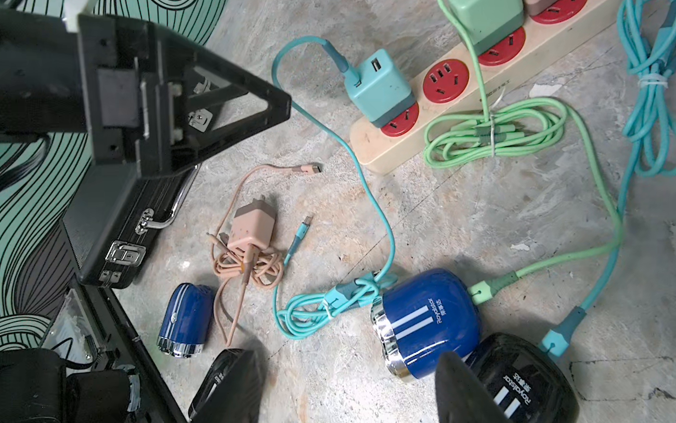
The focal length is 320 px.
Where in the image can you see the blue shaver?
[428, 320]

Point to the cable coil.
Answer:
[498,133]

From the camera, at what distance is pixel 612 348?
18.9cm

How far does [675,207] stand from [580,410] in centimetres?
12.3

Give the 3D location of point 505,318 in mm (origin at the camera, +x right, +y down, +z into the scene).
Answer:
(112, 66, 221)

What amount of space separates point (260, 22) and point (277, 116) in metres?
0.370

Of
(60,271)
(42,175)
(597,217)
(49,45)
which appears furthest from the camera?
(60,271)

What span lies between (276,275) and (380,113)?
0.181 m

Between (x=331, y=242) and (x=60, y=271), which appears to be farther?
(x=60, y=271)

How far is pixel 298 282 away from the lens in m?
0.322

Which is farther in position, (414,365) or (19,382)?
(19,382)

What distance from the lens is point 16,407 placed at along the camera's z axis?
0.969 ft

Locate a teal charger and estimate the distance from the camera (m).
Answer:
[377, 86], 0.237 m

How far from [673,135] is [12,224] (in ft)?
2.579

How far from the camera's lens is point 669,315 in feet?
0.586

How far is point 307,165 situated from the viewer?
35.2cm

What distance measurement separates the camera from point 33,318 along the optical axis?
1.909 ft

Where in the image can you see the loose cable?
(242, 271)

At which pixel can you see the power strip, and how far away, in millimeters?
[377, 146], 277 millimeters

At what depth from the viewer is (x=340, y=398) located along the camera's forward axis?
270 mm

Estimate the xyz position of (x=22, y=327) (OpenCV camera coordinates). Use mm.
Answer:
(-535, 182, 575)

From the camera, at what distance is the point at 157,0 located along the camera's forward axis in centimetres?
54.3

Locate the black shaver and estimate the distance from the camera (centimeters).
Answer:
(517,395), 18.4 centimeters
